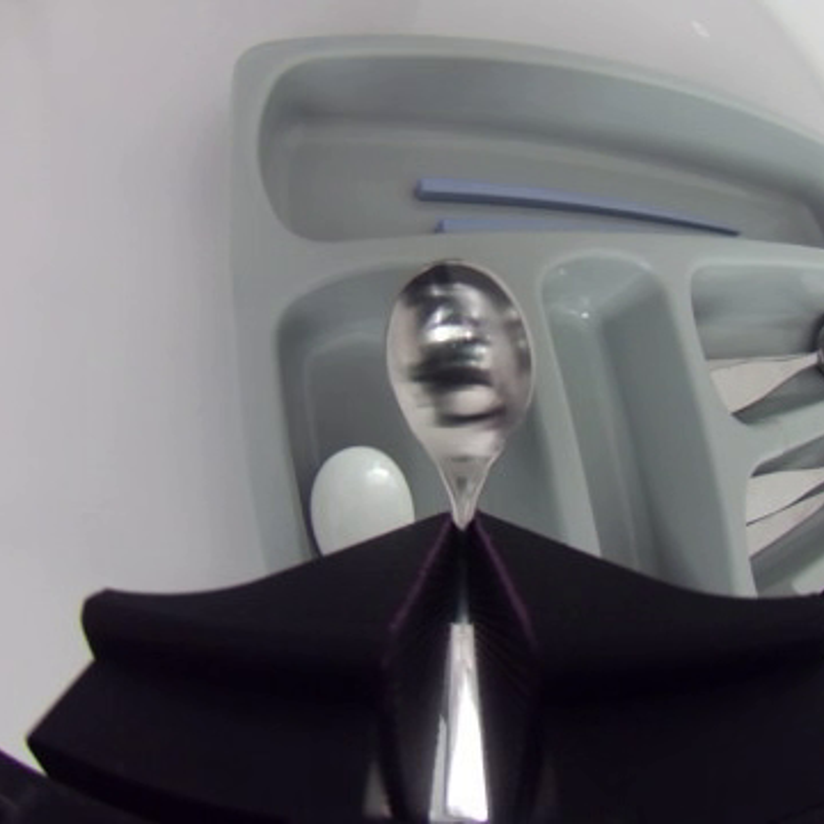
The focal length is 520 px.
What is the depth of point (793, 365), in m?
0.214
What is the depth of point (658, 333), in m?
0.146
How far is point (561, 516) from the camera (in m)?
0.117
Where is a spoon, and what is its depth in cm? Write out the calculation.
Position in the image: (461, 369)
Endpoints: (406, 416), (530, 356)
Size in the image = sqrt((530 - 406)^2 + (416 - 356)^2) = 138 px
Physical size ≈ 2.5 cm
Depth = focal length * physical size / size in the image = 520 * 2.5 / 138 = 9.4 cm
